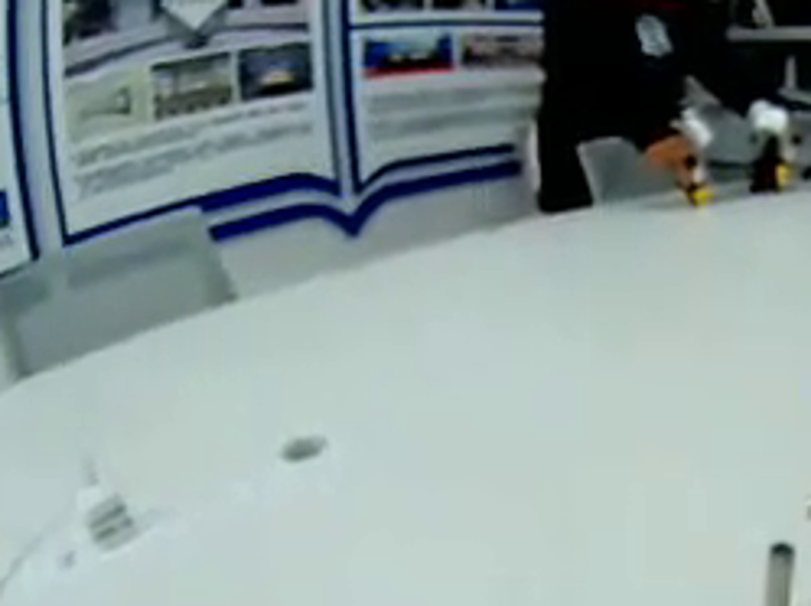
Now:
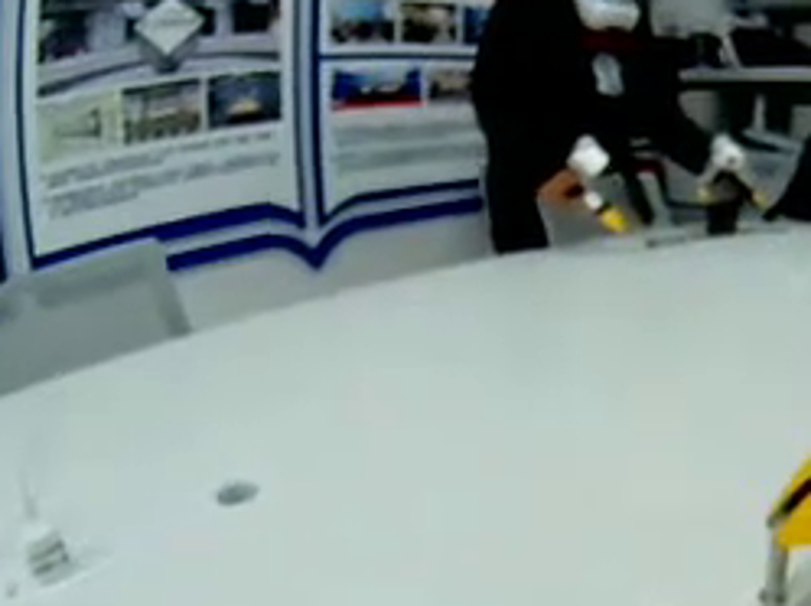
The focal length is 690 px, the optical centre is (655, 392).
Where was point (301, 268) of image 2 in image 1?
[338, 236]
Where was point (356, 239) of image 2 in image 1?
[392, 206]
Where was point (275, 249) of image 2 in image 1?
[311, 218]
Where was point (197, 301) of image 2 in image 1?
[239, 269]
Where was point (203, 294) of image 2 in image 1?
[243, 264]
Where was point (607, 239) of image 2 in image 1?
[654, 197]
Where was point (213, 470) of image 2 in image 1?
[276, 428]
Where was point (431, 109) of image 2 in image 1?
[464, 74]
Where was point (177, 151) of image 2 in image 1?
[209, 124]
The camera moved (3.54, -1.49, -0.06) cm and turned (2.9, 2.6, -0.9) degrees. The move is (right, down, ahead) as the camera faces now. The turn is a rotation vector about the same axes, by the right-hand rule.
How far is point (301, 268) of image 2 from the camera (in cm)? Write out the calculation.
In image 1: (338, 236)
Lens distortion: too large to triangulate
Depth by eye ≈ 215.8 cm
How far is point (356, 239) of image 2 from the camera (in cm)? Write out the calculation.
In image 1: (392, 206)
Lens distortion: too large to triangulate
Depth by eye ≈ 229.9 cm
